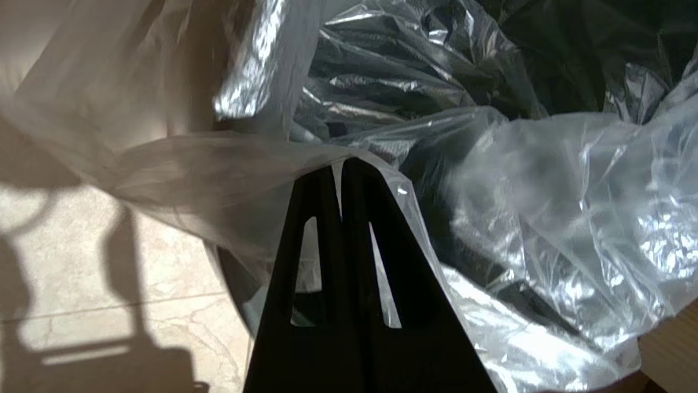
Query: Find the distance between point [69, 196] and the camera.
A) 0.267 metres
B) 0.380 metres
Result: B) 0.380 metres
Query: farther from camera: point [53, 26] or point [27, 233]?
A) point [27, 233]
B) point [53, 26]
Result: A) point [27, 233]
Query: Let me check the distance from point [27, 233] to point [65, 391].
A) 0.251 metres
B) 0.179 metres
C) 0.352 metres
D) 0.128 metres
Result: B) 0.179 metres
